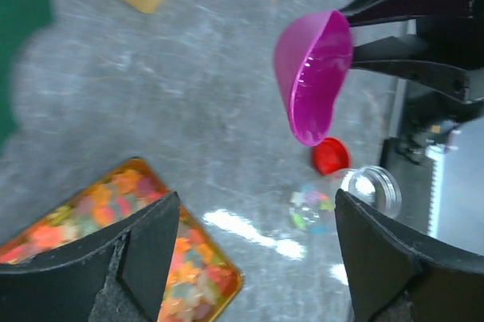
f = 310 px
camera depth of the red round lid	47.4 centimeters
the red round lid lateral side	Right
